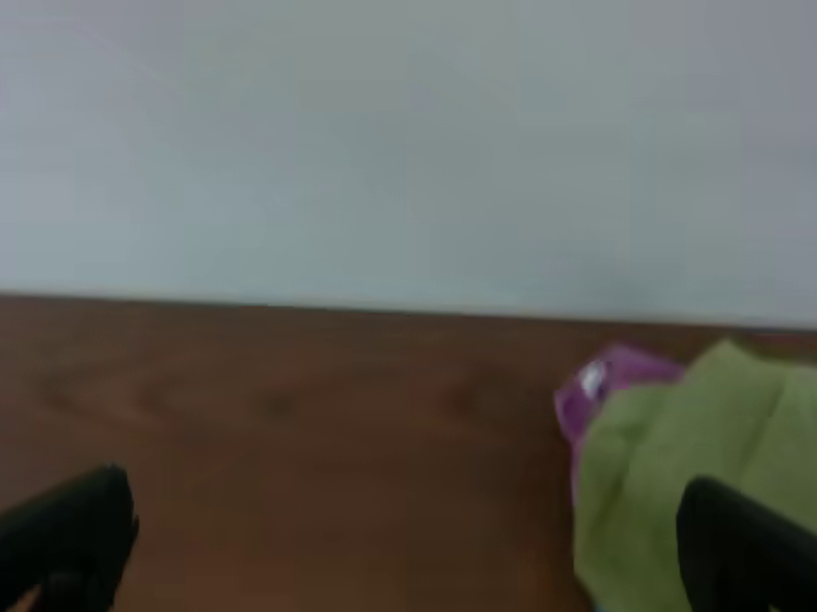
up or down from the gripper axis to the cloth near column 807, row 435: Down.
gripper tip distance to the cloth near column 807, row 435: 295 mm.
